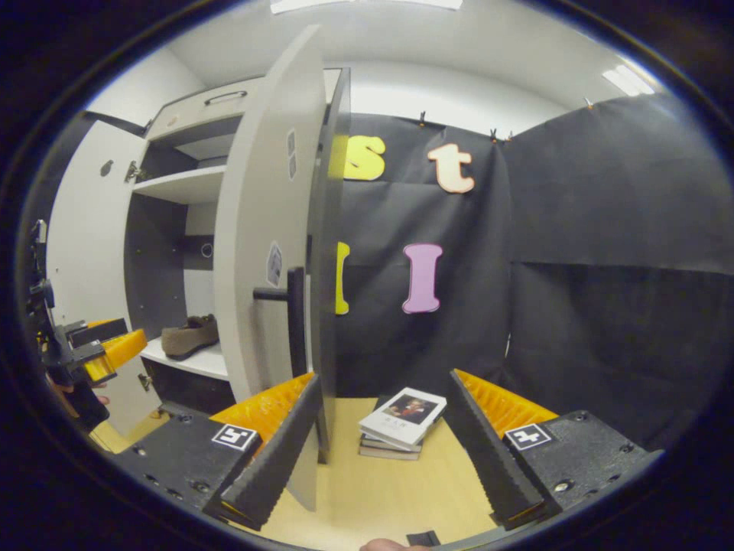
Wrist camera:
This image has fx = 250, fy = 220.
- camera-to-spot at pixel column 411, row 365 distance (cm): 95.8
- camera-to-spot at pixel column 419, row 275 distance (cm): 91.2
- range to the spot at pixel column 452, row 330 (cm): 92.2
